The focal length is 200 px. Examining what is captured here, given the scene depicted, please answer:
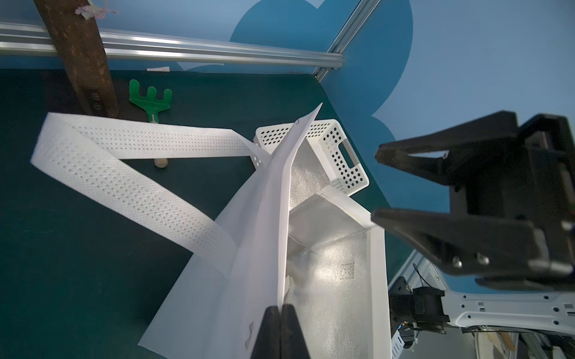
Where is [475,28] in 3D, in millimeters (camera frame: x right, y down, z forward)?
(479, -385, 506)

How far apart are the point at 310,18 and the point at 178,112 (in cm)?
45.8

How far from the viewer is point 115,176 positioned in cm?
10.7

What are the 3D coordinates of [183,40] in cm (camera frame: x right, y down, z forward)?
(-21.6, -30.2, 43.0)

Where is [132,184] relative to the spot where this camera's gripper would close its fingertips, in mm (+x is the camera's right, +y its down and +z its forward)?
(-83, -54, 15)

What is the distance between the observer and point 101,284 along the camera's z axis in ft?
0.947

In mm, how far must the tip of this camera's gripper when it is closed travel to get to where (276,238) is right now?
31

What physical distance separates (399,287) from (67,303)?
2.359ft

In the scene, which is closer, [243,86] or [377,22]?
[243,86]

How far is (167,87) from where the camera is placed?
440mm

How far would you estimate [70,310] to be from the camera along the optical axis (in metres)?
0.265

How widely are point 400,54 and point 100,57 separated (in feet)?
2.452

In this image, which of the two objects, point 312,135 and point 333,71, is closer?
point 312,135

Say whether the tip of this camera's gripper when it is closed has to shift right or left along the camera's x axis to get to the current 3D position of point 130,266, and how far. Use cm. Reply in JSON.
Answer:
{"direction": "left", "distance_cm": 23.7}

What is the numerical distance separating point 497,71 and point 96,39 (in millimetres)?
813

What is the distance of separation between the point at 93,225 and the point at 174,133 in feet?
0.919

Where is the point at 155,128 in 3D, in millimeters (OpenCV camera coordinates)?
(-86, -39, 134)

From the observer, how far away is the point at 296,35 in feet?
1.977

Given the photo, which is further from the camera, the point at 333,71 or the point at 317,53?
the point at 333,71

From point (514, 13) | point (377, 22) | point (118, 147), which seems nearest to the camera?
point (118, 147)

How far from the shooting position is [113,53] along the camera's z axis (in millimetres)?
361

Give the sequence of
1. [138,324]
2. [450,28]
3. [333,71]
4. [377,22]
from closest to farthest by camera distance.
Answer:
[138,324], [450,28], [377,22], [333,71]

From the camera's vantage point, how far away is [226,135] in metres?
0.176

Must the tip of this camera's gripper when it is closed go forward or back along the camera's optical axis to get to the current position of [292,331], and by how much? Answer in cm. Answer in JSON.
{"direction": "back", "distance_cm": 2.0}

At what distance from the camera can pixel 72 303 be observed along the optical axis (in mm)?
269

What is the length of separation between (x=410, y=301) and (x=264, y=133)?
1.667 ft

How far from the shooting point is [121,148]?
0.123 meters
